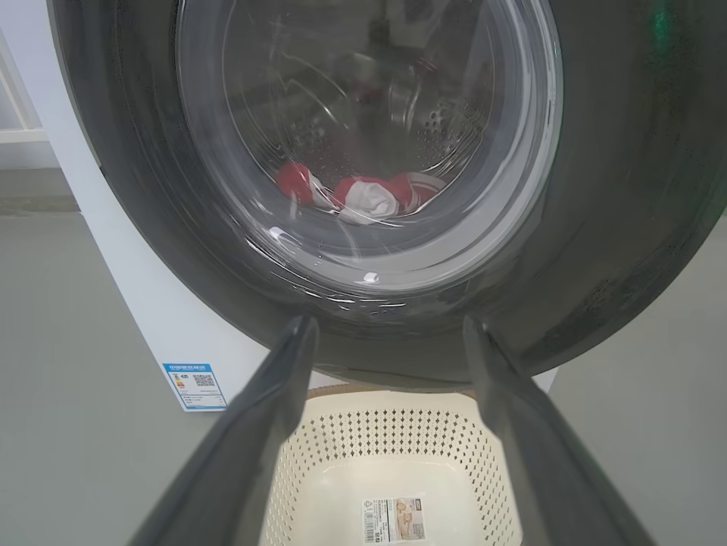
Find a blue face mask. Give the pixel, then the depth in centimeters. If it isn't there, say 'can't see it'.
can't see it
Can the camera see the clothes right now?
Yes.
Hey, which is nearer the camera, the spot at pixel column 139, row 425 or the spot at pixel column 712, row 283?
spot at pixel column 139, row 425
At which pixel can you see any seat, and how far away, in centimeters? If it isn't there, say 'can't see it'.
can't see it
